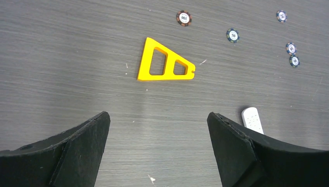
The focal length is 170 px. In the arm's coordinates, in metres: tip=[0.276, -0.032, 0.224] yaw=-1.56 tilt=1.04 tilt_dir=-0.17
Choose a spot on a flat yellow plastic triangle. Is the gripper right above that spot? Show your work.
Flat yellow plastic triangle: at (165, 62)
Going straight down, the gripper lands at: (132, 116)
Gap right in the picture ≈ 0.071 m
Gap up in the picture ≈ 0.122 m
Picture right, in the arm's axes = (cos(yaw), sin(yaw)) = (cos(-1.56), sin(-1.56)) = (0.011, -1.000)
Picture up, in the arm's axes = (-sin(yaw), cos(yaw)) = (1.000, 0.011)
Move = gap right * picture right + gap up * picture up = 0.071 * (0.011, -1.000) + 0.122 * (1.000, 0.011) = (0.123, -0.070) m
Target = tip + move = (0.276, -0.032) + (0.123, -0.070) = (0.399, -0.102) m
Length of the move = sqrt(0.123^2 + (-0.070)^2) = 0.142 m
Lined up (within 0.02 m)? 0.142 >= 0.02, so no
